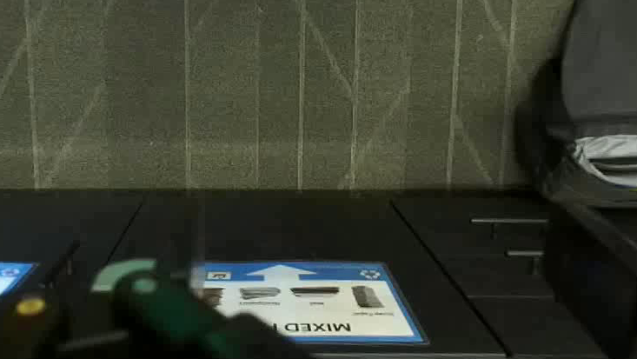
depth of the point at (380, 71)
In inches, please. The point at (380, 71) sits about 49.9 in away.
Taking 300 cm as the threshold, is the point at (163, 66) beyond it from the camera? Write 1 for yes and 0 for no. 0
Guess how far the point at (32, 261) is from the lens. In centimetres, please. The point at (32, 261) sits about 85.8 cm away.
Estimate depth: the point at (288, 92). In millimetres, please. 1257 mm, roughly.
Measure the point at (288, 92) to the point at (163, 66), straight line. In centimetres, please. ~25.1 cm
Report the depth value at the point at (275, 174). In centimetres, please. Depth: 129.1 cm.
